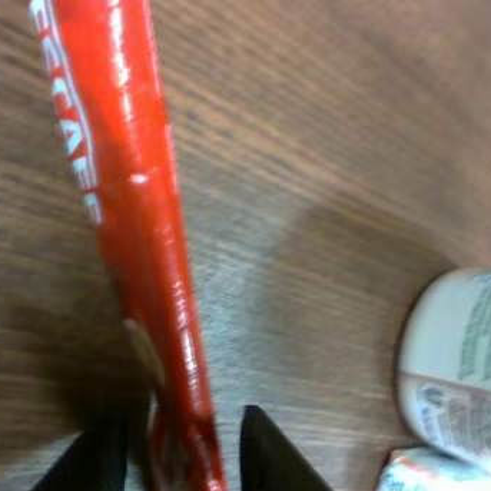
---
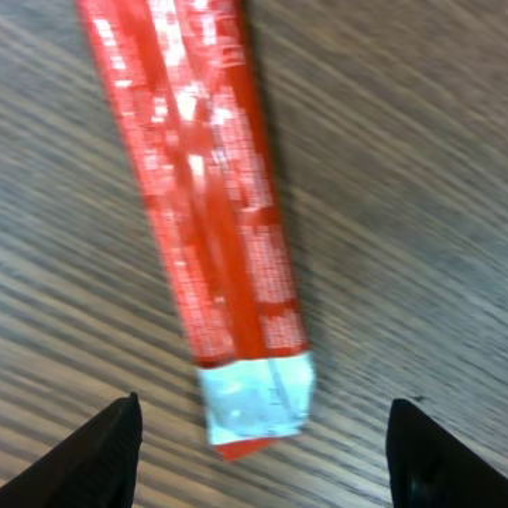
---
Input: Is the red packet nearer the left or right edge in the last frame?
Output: left
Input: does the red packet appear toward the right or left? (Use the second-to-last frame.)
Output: left
